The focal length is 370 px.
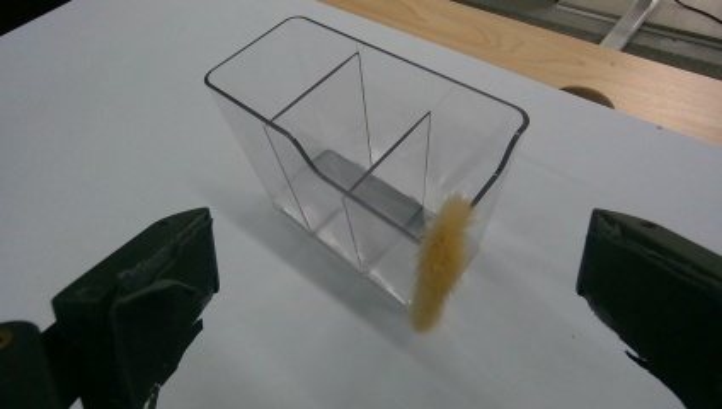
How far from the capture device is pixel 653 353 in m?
0.071

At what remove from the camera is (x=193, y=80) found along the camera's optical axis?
1.088ft

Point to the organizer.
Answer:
[366, 161]

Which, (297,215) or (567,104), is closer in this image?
(297,215)

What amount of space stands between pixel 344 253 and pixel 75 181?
22.1 centimetres

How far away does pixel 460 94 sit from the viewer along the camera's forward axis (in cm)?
14.8

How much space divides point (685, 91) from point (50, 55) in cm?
58.8

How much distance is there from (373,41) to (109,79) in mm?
251

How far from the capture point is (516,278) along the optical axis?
20.4 centimetres

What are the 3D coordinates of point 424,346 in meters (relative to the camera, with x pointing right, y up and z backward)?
(0.033, -0.073, -0.189)

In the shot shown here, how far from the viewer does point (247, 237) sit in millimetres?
236

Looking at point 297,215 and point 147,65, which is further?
point 147,65

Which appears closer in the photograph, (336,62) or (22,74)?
(336,62)

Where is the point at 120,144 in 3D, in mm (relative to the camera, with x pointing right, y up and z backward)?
(-193, 48, -296)

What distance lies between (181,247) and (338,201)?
0.273 feet

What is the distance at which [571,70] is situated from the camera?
12.56 inches

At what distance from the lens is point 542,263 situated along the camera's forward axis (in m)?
0.207

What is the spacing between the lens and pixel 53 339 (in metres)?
0.057
